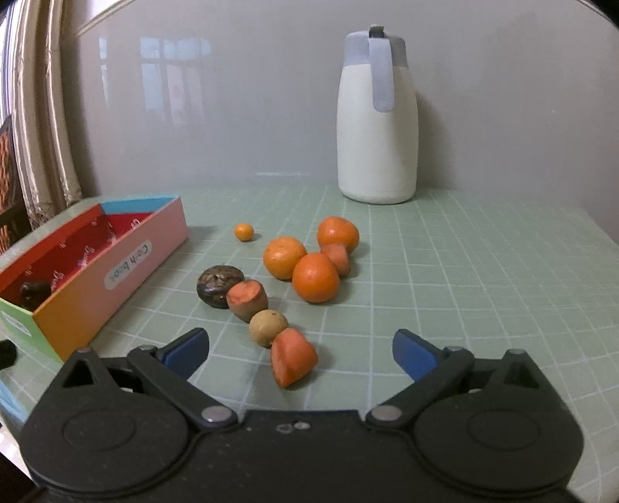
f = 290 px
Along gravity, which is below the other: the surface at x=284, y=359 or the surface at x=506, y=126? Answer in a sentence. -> Of the surface at x=284, y=359 and the surface at x=506, y=126, the surface at x=284, y=359 is lower.
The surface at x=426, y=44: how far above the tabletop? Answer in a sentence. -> The surface at x=426, y=44 is 10.9 inches above the tabletop.
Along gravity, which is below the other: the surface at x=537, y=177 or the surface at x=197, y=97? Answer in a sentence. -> The one that's lower is the surface at x=537, y=177.
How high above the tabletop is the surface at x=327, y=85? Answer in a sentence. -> The surface at x=327, y=85 is 7.3 inches above the tabletop.
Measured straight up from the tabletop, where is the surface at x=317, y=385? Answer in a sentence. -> The surface at x=317, y=385 is 0.0 inches above the tabletop.
